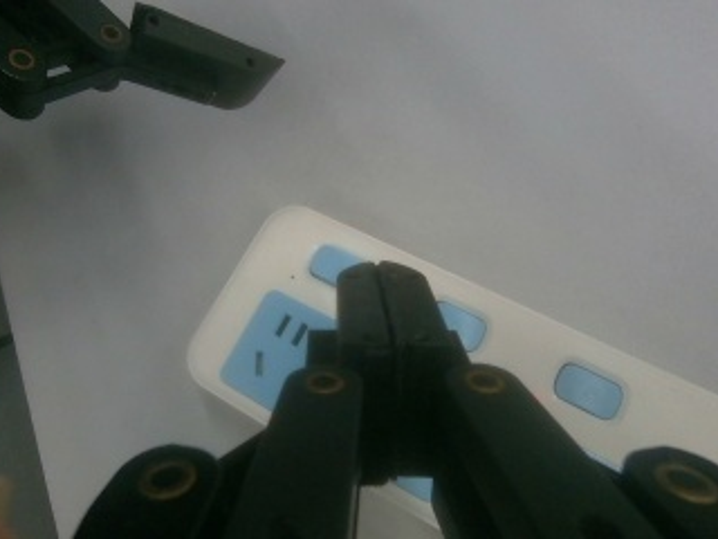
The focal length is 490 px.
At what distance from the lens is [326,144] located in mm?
211

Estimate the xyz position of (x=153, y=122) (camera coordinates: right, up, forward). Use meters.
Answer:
(-0.096, 0.068, 0.222)

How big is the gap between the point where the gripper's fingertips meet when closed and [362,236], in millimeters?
55

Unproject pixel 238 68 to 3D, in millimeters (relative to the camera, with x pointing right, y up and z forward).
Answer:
(-33, 56, 134)

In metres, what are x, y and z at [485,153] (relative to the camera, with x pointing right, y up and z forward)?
(0.052, 0.048, 0.204)

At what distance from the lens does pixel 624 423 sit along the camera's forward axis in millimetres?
141

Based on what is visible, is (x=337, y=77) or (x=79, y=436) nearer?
(x=79, y=436)

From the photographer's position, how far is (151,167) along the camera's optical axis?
0.703 feet

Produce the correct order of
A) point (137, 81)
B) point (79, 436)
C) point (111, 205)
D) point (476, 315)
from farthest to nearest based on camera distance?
1. point (111, 205)
2. point (79, 436)
3. point (476, 315)
4. point (137, 81)

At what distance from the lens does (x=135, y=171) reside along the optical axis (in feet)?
0.703

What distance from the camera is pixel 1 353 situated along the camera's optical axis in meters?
0.264

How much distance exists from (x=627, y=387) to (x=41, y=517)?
0.237 m

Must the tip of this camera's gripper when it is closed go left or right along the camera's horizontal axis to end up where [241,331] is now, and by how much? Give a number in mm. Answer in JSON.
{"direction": "left", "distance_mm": 41}

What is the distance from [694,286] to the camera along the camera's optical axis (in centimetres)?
18.1

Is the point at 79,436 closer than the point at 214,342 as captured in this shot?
No

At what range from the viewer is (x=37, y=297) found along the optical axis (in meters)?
0.199

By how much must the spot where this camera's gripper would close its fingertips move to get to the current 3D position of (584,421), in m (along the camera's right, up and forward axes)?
(0.061, -0.037, 0.030)

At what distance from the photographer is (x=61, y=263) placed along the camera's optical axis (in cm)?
20.3

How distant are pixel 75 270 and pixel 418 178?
15.0 centimetres

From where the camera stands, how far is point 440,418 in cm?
7.2

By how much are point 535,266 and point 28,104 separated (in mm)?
169

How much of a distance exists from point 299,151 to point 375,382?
15.5cm

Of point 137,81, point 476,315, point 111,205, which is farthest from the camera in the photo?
point 111,205

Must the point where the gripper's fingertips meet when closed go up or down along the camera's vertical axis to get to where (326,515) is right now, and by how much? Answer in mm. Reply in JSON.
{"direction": "down", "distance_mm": 18}

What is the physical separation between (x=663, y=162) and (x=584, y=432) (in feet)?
0.385

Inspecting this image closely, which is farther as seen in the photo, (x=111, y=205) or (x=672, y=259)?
(x=111, y=205)

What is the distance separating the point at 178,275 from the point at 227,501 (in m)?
0.156
